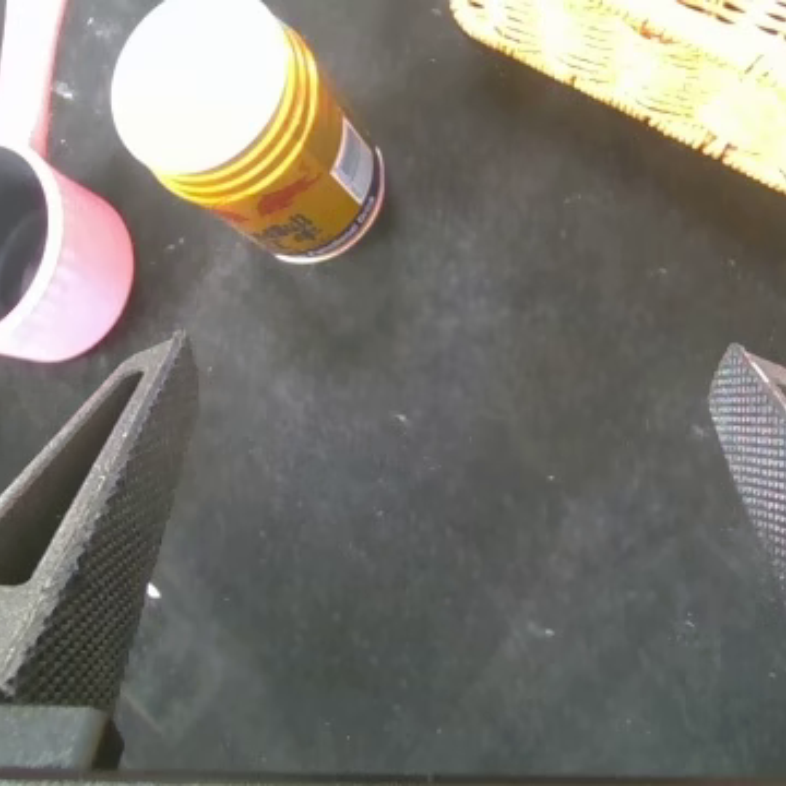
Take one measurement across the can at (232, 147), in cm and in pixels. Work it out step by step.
Physical size ≈ 6.0 cm
Opposite edges: (182, 198), (316, 64)
Apparent size = √((316 − 182)² + (198 − 64)²) = 190 px
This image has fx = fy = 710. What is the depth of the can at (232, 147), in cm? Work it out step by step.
Distance = focal length × physical size ÷ apparent size = 710 × 6.0 ÷ 190 = 22.4 cm
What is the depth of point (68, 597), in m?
0.08
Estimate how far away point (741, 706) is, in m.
0.23
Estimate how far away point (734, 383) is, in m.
0.12
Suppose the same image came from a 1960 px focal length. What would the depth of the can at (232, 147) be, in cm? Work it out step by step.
Distance = focal length × physical size ÷ apparent size = 1960 × 6.0 ÷ 190 = 61.9 cm
